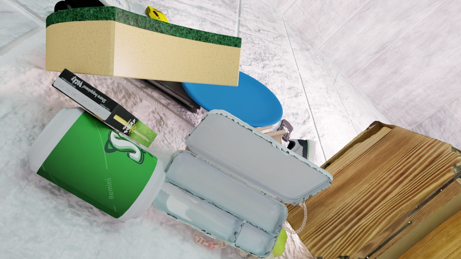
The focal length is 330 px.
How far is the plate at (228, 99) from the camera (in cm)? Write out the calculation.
Opposite edges: (181, 83), (281, 117)
Actual size across the view ≈ 21.9 cm
Size in pixels = √((281 - 181)² + (117 - 83)²) = 106 px
Distance from the camera = focal length · actual size / size in pixels = 330 · 21.9 / 106 = 68.2 cm
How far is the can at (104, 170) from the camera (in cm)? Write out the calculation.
Opposite edges: (42, 130), (152, 203)
Actual size across the view ≈ 15.7 cm
Size in pixels = √((152 - 42)² + (203 - 130)²) = 132 px
Distance from the camera = focal length · actual size / size in pixels = 330 · 15.7 / 132 = 39.2 cm
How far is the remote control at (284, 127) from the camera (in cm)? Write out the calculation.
Opposite edges: (290, 123), (282, 139)
Actual size across the view ≈ 5.3 cm
Size in pixels = √((290 - 282)² + (139 - 123)²) = 18 px
Distance from the camera = focal length · actual size / size in pixels = 330 · 5.3 / 18 = 97.2 cm
